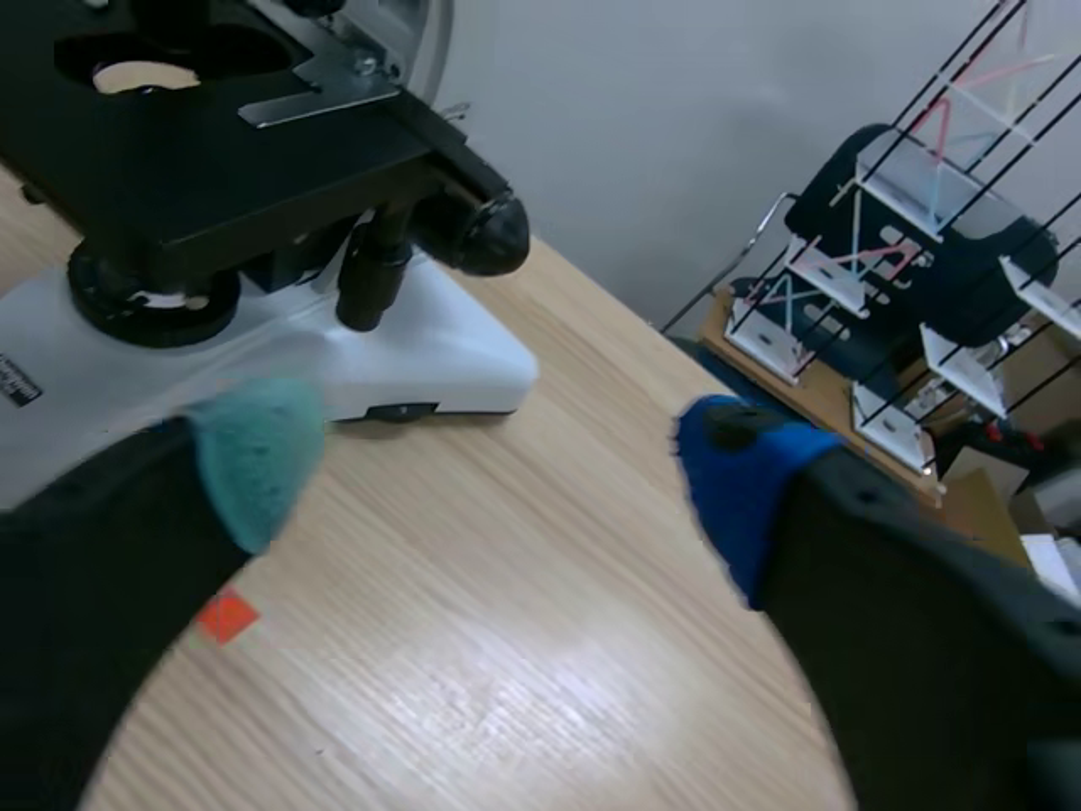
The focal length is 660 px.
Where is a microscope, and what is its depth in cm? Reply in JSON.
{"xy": [264, 185], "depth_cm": 19.3}
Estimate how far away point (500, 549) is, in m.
0.374
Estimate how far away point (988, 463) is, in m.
1.753
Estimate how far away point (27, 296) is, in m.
0.268
